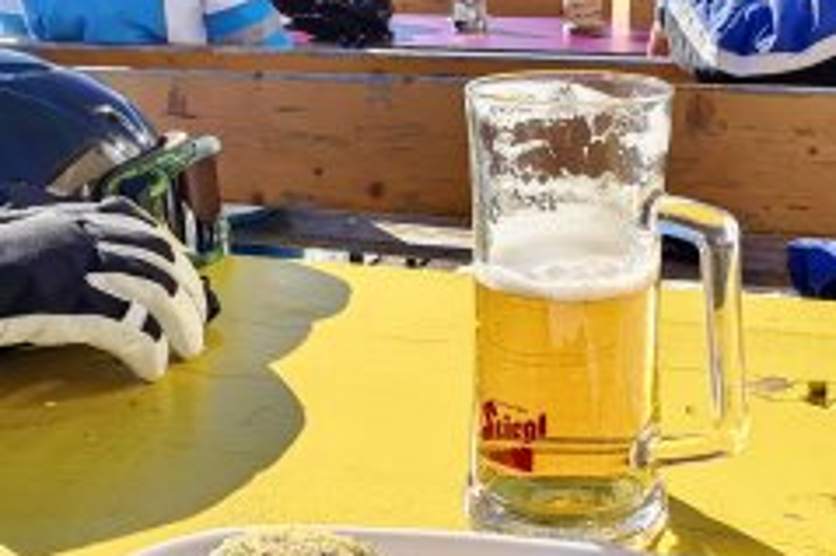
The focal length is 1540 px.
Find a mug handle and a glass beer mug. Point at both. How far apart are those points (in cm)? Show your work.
Mug handle: pixel (718, 326), depth ≈ 60.5 cm
Glass beer mug: pixel (582, 305), depth ≈ 59.0 cm
Offset across the image ≈ 5.4 cm
Depth offset = 60.5 - 59.0 = 1.5 cm
Straight-line distance = √(offset across the image² + depth offset²) = √(5.4² + 1.5²) = 5.6 cm
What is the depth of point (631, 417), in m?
0.606
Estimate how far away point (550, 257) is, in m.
0.603
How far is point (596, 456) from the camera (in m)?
0.603
